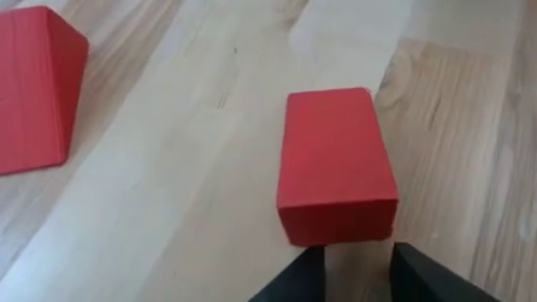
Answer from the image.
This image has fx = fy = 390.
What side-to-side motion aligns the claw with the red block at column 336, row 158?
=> 0.6 cm left
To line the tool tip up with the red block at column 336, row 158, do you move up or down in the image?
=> up
